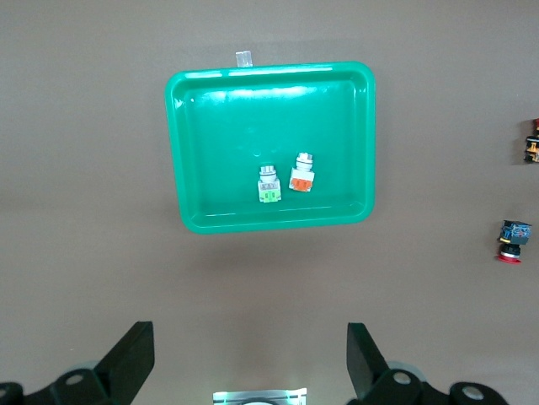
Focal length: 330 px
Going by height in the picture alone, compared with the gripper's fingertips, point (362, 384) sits lower.
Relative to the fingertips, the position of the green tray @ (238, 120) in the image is higher.
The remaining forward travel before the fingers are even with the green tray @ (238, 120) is 399 millimetres.
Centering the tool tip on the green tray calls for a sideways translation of 46 millimetres left.
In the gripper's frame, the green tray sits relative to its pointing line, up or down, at 172 millimetres up.
